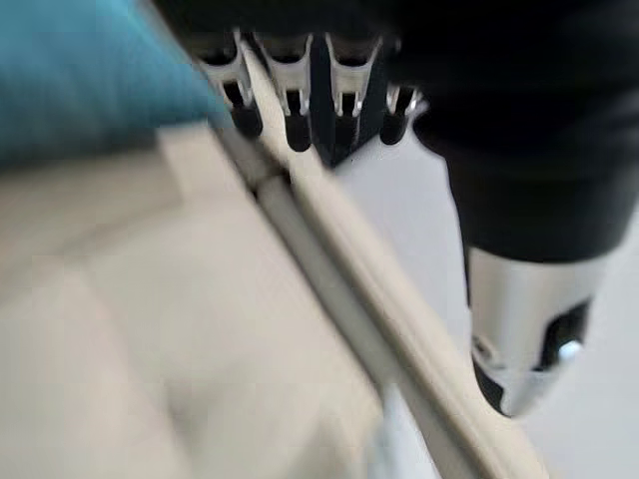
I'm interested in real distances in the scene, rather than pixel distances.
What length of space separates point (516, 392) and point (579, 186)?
97mm

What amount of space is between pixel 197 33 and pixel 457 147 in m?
0.064

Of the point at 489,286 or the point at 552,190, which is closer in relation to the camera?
the point at 552,190

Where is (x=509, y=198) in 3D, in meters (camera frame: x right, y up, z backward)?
(0.038, 0.012, -0.065)

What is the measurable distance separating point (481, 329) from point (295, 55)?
0.140 m

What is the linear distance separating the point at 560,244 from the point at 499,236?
0.012m

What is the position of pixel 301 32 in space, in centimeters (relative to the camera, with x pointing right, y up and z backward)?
(-0.5, 4.7, -6.6)

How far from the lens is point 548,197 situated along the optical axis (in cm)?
6.1

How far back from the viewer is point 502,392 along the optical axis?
127 mm

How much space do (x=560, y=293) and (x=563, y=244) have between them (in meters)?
0.018

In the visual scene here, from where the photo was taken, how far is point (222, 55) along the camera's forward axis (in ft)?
0.410

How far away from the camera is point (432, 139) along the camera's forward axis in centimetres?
6.6

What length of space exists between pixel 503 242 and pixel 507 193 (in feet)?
0.049

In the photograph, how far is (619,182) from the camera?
0.062 metres

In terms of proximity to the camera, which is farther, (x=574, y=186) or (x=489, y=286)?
(x=489, y=286)

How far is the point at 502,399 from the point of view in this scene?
130 millimetres

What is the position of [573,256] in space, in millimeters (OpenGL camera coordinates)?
(55, 0, -69)

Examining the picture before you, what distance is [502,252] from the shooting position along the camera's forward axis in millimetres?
77

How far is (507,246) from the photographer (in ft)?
0.245

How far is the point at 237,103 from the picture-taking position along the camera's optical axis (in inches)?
6.14
